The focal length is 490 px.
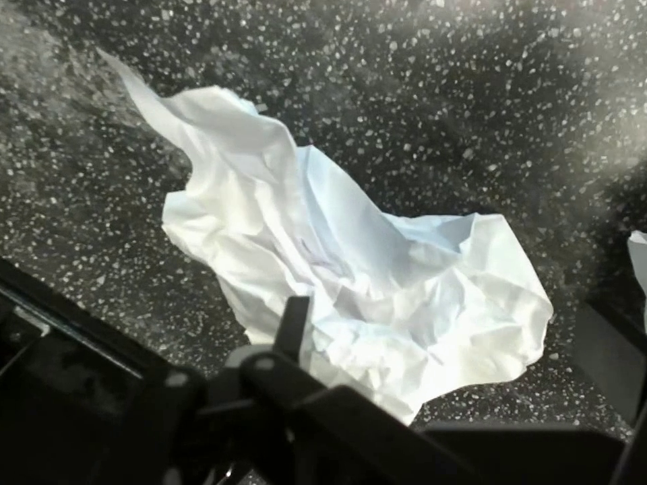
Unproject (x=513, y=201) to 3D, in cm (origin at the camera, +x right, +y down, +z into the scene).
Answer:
(8.1, -1.8, 20.6)

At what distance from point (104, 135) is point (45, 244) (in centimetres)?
6.5

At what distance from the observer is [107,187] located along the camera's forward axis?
0.23 meters

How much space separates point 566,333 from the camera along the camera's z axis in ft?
0.74

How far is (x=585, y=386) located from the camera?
0.24 meters

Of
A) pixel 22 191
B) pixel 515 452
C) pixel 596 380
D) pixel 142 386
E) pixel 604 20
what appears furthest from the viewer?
pixel 22 191

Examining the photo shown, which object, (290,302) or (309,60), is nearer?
(290,302)

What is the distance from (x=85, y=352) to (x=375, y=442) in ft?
0.67

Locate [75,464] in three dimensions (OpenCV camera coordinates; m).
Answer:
(-0.130, 0.117, 0.267)

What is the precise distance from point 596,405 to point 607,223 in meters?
0.10

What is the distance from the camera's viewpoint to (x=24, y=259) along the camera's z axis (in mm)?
247

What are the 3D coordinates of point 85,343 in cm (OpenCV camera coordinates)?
(-11.3, 4.8, 24.2)

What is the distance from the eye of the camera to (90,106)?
21.4cm

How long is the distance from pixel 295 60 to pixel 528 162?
103mm

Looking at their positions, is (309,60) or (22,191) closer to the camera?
(309,60)

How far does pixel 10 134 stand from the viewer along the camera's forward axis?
223mm

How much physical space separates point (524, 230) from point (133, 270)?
181mm

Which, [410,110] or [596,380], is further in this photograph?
[410,110]

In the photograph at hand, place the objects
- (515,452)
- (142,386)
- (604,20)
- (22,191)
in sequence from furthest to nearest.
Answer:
(22,191) → (604,20) → (142,386) → (515,452)

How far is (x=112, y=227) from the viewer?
0.23 m

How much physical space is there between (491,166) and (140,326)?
0.18 m

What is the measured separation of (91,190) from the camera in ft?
0.75

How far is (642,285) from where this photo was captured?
0.682ft
